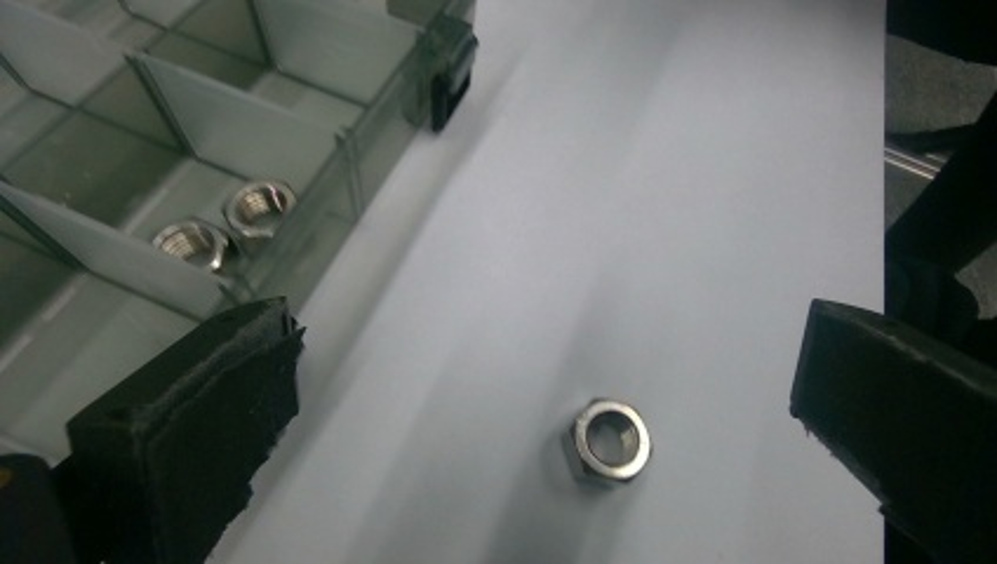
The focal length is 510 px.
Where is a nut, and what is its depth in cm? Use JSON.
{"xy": [607, 440], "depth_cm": 14.1}
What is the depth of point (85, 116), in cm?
13.1
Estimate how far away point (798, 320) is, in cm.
17.7
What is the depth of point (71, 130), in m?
0.129
